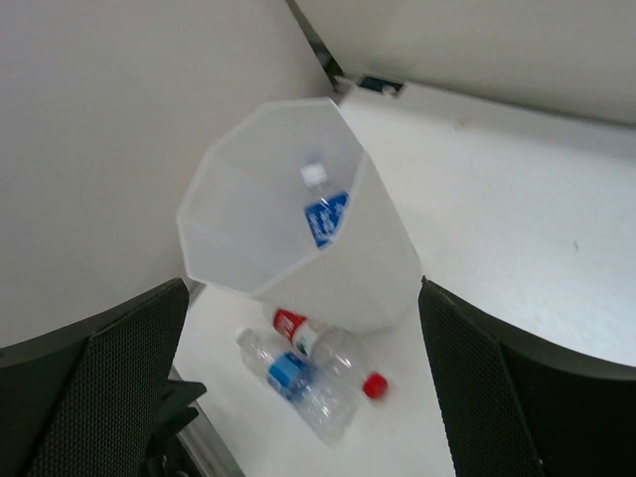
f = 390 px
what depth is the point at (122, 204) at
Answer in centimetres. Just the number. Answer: 68.4
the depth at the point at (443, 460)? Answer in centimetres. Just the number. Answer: 46.0
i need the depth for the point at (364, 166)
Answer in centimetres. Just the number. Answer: 32.9
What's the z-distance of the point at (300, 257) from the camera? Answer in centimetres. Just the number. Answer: 58.6
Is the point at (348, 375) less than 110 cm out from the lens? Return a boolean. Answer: True
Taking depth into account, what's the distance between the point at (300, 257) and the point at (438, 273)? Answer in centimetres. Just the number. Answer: 20.2
